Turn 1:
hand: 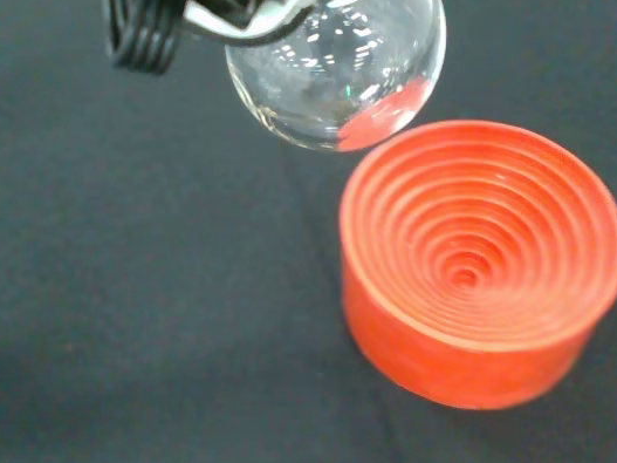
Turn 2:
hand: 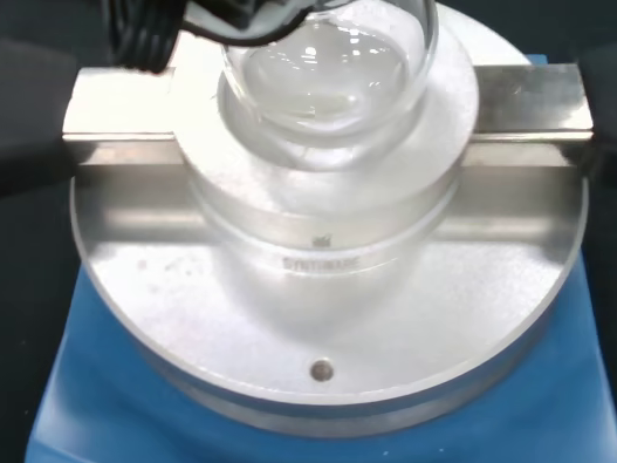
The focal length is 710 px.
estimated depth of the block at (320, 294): 18.2 centimeters
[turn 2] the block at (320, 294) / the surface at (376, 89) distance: 5.3 centimeters
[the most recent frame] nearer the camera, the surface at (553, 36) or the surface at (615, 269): the surface at (615, 269)
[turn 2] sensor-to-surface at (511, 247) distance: 18.7 centimeters
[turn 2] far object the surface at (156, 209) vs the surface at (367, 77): the surface at (156, 209)
